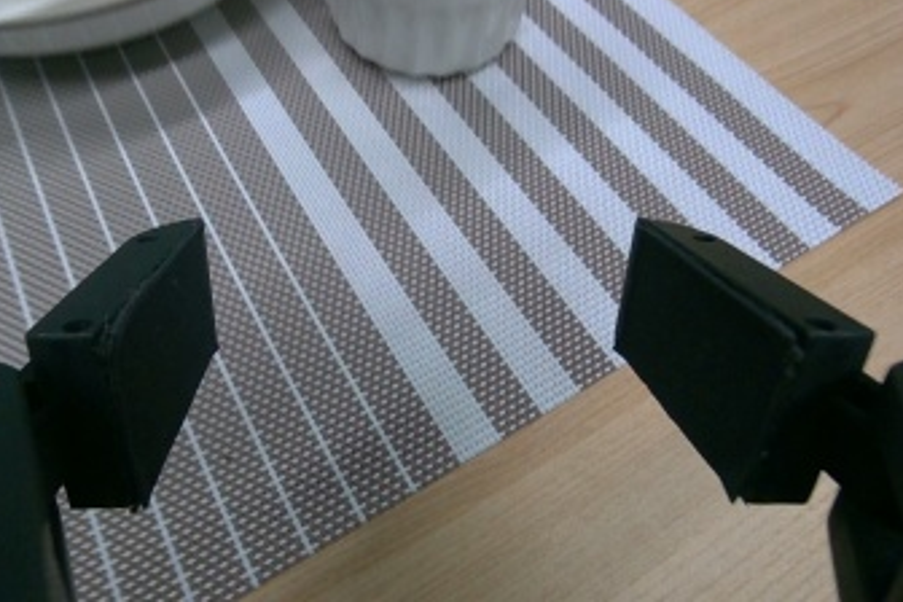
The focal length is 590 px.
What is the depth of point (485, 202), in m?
0.164
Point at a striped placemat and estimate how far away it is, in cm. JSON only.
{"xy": [417, 208], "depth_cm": 16.3}
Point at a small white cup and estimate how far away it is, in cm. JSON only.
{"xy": [425, 12], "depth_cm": 16.0}
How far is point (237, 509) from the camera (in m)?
0.127
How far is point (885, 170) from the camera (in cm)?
17.0
